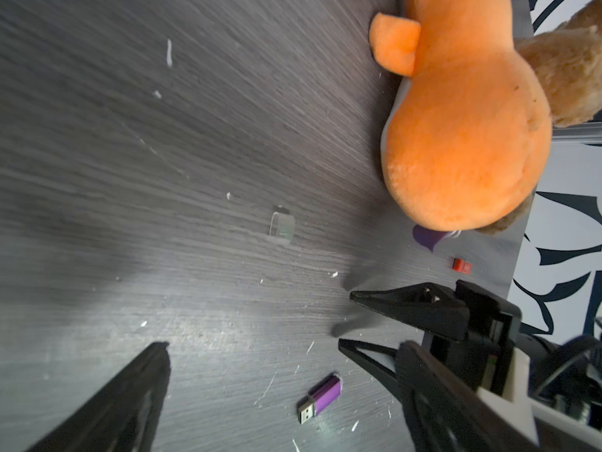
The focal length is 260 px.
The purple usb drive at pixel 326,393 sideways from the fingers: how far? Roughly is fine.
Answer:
right by 4cm
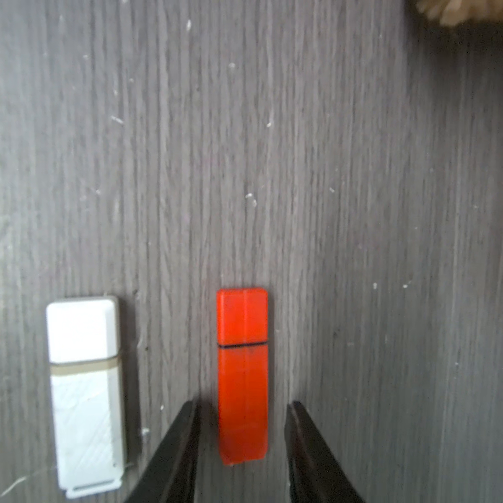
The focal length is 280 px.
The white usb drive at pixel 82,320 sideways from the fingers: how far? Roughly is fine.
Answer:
left by 5cm
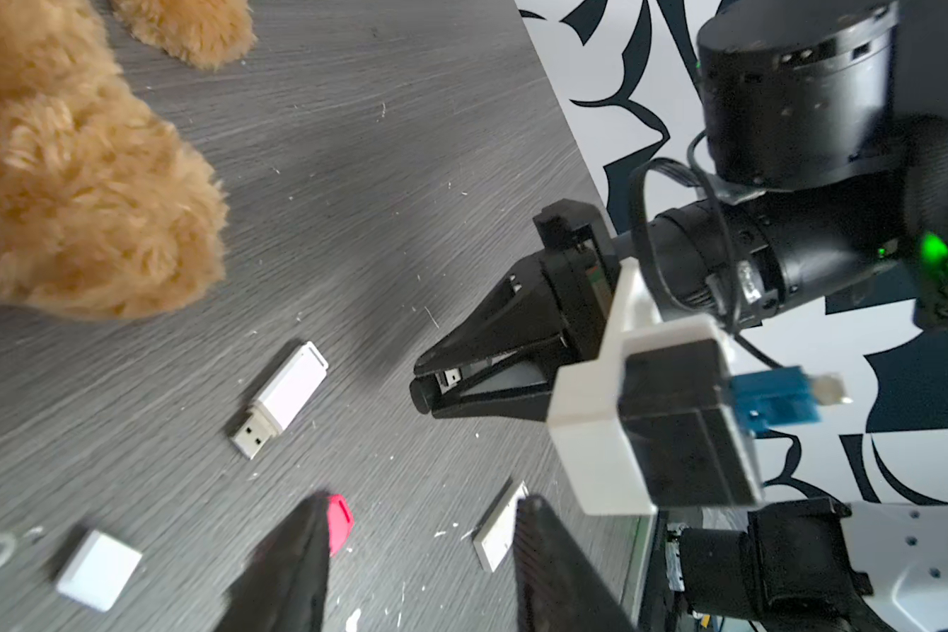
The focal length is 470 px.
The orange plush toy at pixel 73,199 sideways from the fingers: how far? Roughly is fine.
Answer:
left by 8cm
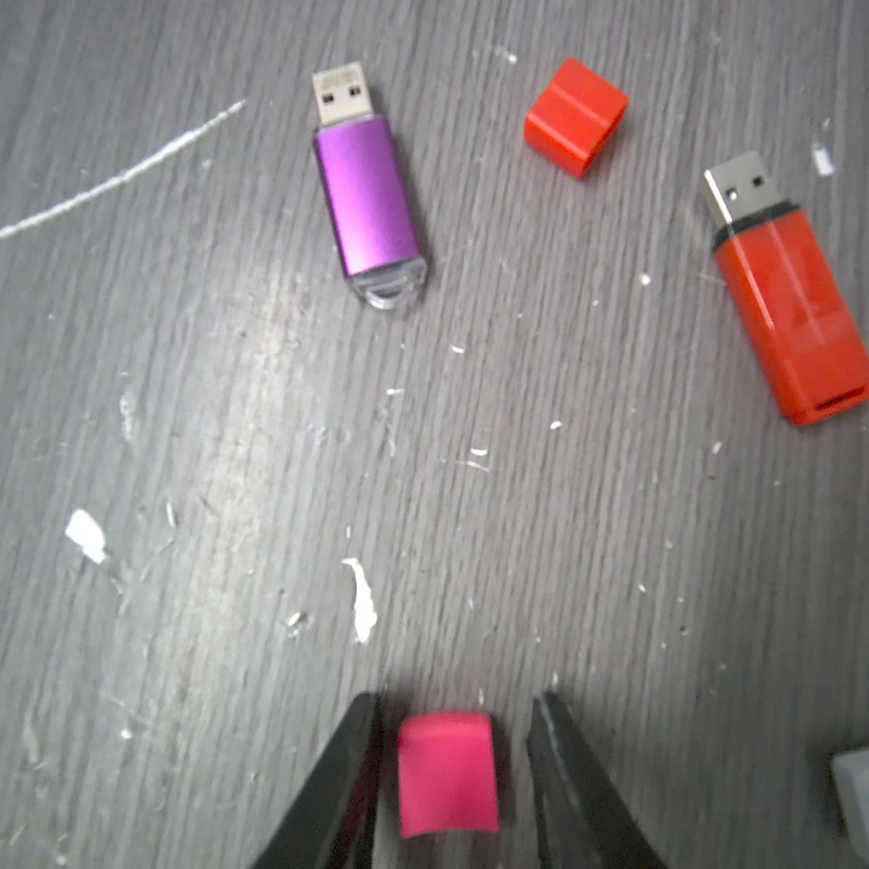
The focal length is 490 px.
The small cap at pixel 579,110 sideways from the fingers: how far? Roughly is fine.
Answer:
right by 2cm
